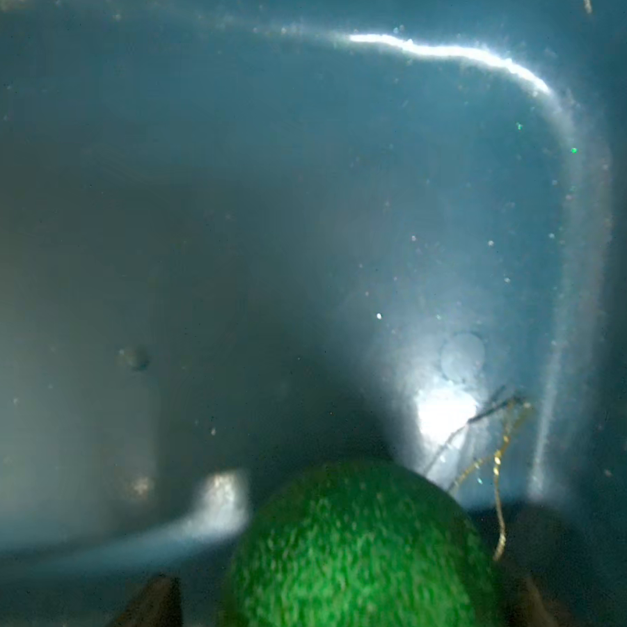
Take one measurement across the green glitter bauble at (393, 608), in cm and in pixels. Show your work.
Actual size ≈ 5.0 cm
Edge pixels: (220, 608), (501, 608)
Size in pixels = 501 - 220 = 281 px
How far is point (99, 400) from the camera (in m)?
0.11
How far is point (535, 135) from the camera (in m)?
0.11
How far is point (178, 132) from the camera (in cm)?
9.6
